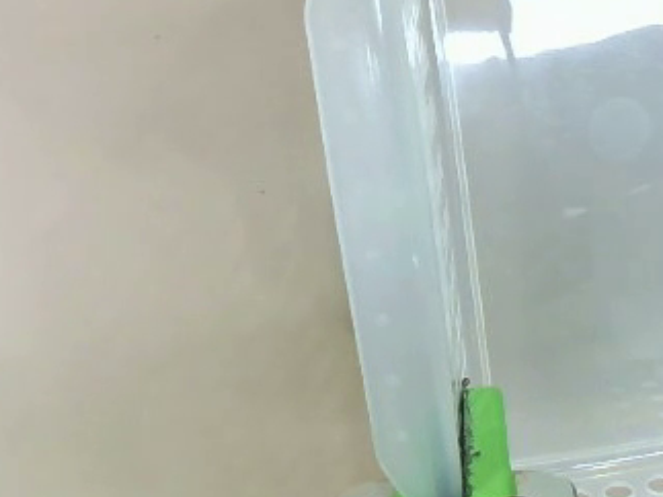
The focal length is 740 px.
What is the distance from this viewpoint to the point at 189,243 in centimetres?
21.5

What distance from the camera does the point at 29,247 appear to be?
22.7 cm

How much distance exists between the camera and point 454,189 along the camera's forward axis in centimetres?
18.5

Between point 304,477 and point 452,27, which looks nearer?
point 452,27

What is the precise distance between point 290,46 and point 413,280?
0.352ft

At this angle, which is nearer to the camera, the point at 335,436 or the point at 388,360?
the point at 388,360

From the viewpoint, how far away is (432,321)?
4.28 inches

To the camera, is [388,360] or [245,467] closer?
[388,360]

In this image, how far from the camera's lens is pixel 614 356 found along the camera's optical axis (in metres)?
0.191

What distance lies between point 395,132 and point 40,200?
15.5 cm

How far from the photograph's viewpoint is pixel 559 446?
20.0 centimetres

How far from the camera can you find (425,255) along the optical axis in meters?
0.107

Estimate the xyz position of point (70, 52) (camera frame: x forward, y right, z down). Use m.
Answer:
(0.206, -0.078, -0.056)

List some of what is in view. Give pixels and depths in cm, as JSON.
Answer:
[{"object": "basket wall", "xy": [376, 216], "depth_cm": 10.3}]

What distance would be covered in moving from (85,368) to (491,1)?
16.9 centimetres

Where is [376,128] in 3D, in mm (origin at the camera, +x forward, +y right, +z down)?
(101, 6, -16)

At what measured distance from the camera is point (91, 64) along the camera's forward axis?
8.10 inches

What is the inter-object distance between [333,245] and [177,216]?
1.83 inches
